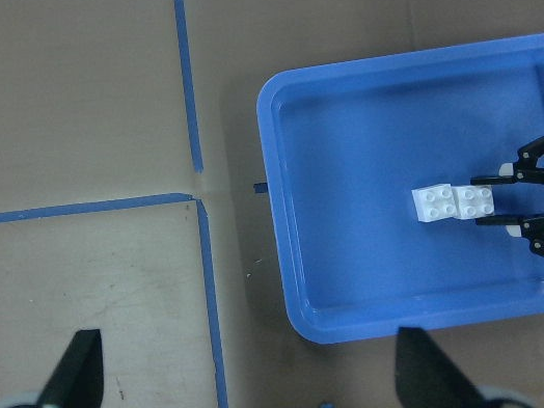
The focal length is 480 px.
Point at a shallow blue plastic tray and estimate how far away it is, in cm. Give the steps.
Position in the image: (358, 133)
Opposite edges: (397, 55), (437, 327)
Span in pixels = √((437 − 397)² + (327 − 55)²) = 275 px
True span ≈ 26.3 cm
Depth = focal length × true span ÷ span in pixels = 480 × 26.3 ÷ 275 = 45.9 cm
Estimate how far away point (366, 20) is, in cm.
50.0
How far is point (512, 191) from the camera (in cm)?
48.8
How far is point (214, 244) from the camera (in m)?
0.497
